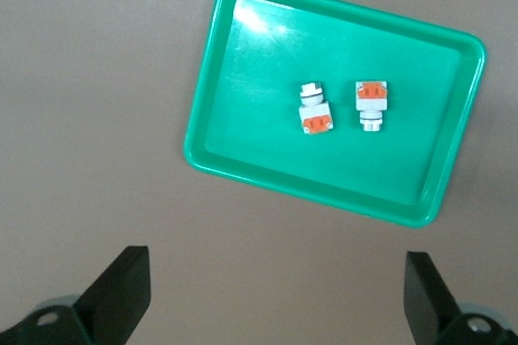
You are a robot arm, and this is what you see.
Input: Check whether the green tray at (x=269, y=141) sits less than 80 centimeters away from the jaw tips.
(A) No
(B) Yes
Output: B
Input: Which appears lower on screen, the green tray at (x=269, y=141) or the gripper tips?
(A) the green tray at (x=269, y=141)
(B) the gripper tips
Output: B
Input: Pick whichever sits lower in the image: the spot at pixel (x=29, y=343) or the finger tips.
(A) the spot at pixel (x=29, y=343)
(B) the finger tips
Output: A
